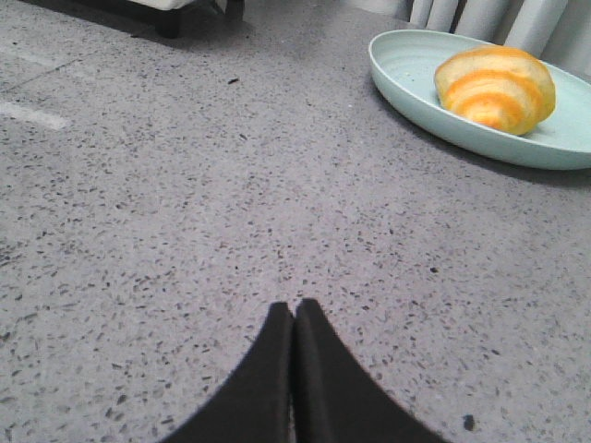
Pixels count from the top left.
straight-line distance the plate seen at (x=416, y=78) to the surface at (x=363, y=72) (centimetres):
5
spatial distance the bread seen at (x=497, y=89) to the surface at (x=24, y=53) (centimetres):
31
range the surface at (x=259, y=178) to the surface at (x=411, y=39) (centimetres):
26
